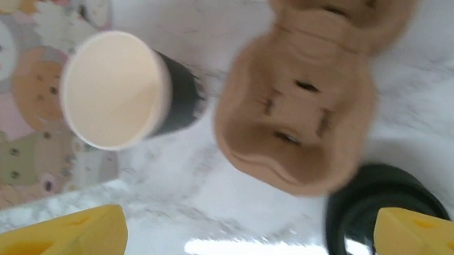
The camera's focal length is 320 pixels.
Prompt: Is the cup at (112, 89) right of the gripper or left of it?
[A] left
[B] right
Response: A

Prompt: Give me the depth of the cup at (112, 89).
[A] 4.8 in
[B] 9.8 in
Response: B

